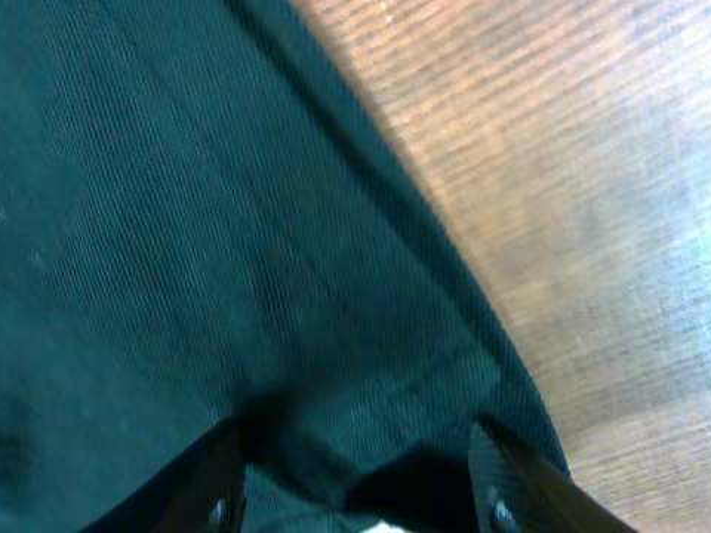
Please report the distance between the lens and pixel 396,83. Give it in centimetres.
8.1 cm

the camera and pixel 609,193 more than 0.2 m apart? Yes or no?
no

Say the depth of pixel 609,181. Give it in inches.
3.1 in

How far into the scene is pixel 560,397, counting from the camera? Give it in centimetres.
9.3 cm

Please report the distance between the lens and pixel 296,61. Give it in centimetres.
7.9 cm

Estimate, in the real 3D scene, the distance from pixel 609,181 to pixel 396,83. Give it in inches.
1.6 in

